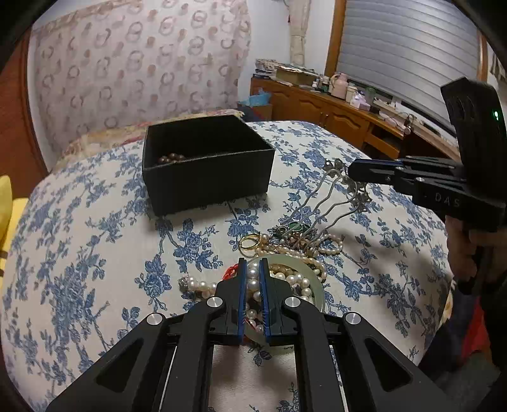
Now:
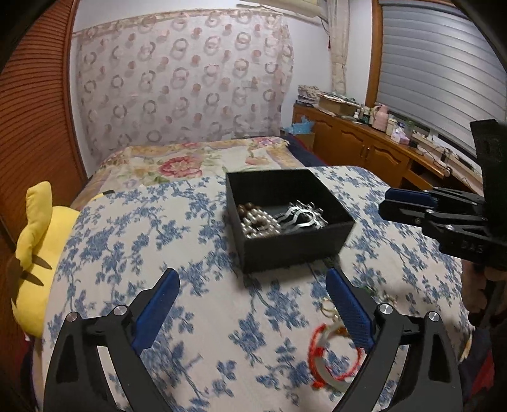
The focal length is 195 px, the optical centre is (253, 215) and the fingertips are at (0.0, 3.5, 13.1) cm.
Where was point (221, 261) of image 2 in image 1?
[137, 208]
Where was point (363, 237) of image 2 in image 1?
[299, 178]
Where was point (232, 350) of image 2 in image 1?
[137, 296]
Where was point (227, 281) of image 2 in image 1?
[139, 225]
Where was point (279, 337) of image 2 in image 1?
[186, 279]
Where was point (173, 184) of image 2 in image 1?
[110, 151]
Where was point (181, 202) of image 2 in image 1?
[113, 164]
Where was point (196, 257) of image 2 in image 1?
[117, 208]
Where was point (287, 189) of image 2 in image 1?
[213, 137]
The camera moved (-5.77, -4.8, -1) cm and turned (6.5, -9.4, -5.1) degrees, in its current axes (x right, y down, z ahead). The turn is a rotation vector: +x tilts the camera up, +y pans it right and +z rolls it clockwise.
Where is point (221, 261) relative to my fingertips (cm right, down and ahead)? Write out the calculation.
Match in image 1: (137, 208)
Lens distortion: too large to triangulate
Depth ≈ 21.6 cm
Right of the camera ≈ -3.6 cm
Down from the camera ≈ 5.3 cm
From the fingertips = (right, down, depth) - fingertips = (-3.6, 5.3, 21.6) - (0.0, 3.5, 13.1) = (-3.6, 1.8, 8.5) cm
Between the fingers? no
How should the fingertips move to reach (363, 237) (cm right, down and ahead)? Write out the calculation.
Match in image 1: (299, 178)
Lens distortion: too large to triangulate
Depth ≈ 25.9 cm
Right of the camera ≈ 16.6 cm
Down from the camera ≈ 3.3 cm
From the fingertips = (right, down, depth) - fingertips = (16.6, 3.3, 25.9) - (0.0, 3.5, 13.1) = (16.6, -0.2, 12.8) cm
Between the fingers? no
